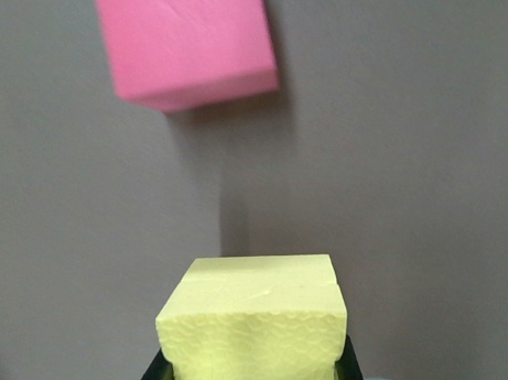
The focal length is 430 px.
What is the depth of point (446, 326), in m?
0.230
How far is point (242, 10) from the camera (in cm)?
15.1
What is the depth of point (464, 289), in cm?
22.7
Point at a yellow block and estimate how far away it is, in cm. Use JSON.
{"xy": [252, 327], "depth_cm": 12.8}
